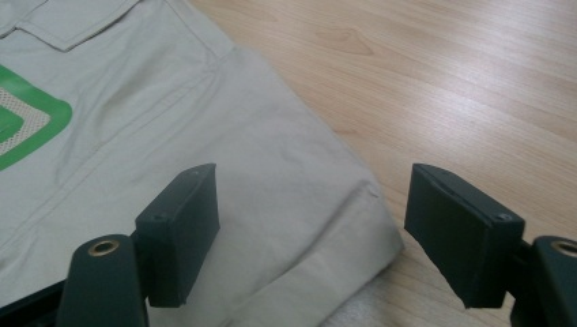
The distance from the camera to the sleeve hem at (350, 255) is 0.105m.
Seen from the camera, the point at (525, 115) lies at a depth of 0.149m.
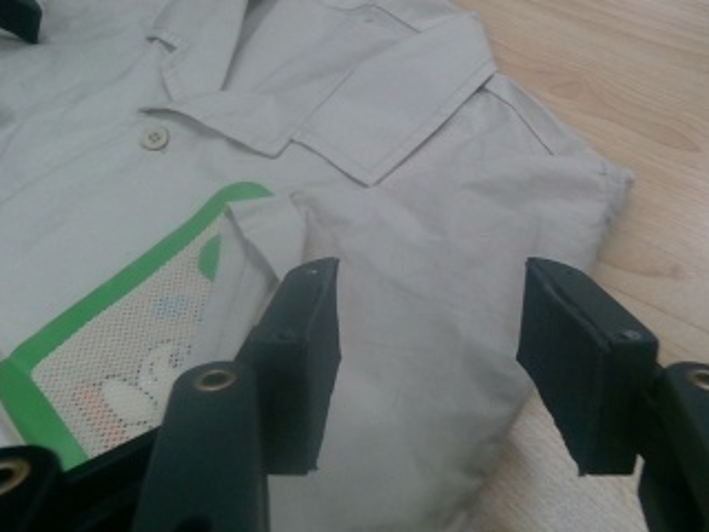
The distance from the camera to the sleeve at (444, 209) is 0.147m.
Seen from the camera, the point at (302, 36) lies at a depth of 0.237m.
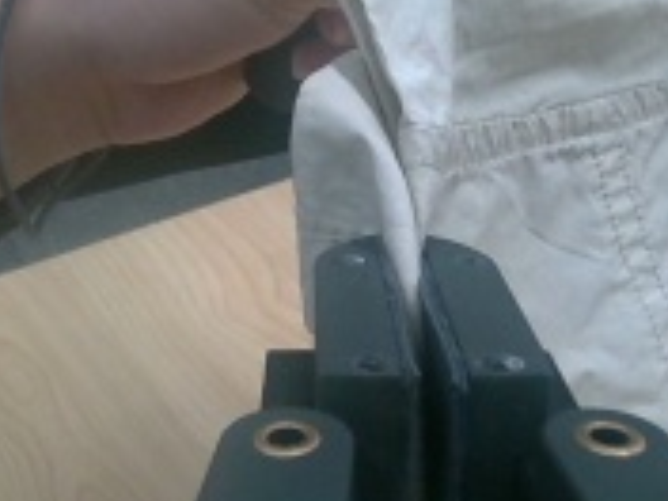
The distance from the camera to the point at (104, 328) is 0.365m.
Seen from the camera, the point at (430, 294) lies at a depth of 0.090m.
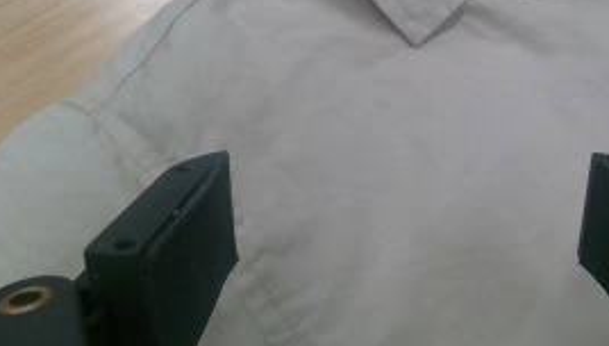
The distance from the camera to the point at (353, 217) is 0.125m.
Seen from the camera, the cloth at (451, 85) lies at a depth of 0.140m.
